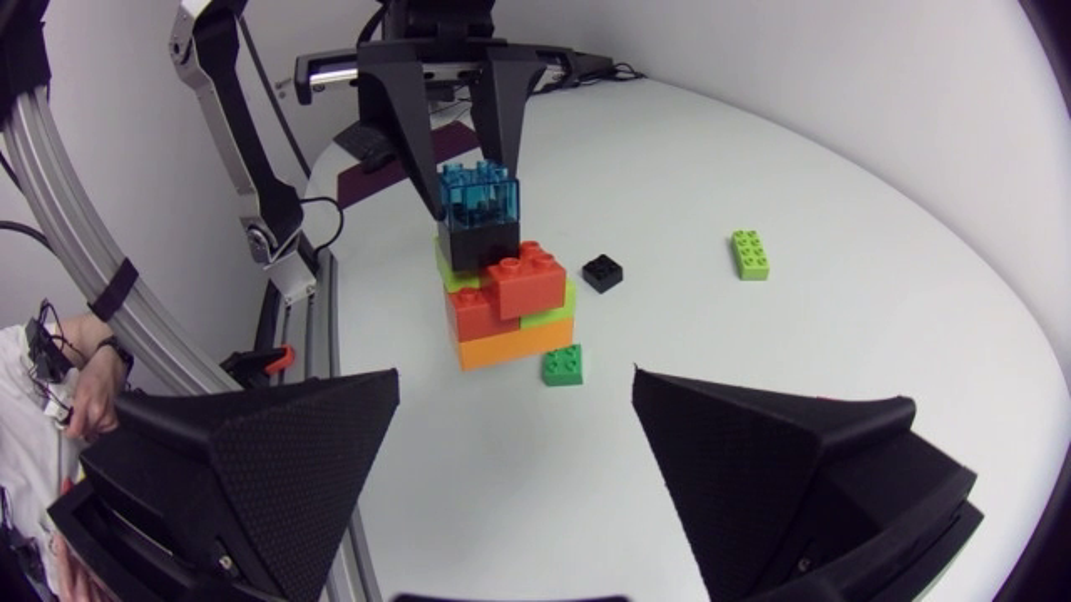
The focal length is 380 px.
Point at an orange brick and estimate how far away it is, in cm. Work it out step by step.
Location: (492, 350)
Edge pixels: (458, 357), (571, 332)
Size in pixels = √((571 - 458)² + (357 - 332)²) = 116 px
Physical size ≈ 5.9 cm
Distance = focal length · physical size / size in pixels = 380 · 5.9 / 116 = 19.3 cm
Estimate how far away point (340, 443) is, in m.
0.074
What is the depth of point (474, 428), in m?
0.312
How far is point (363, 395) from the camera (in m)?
0.089
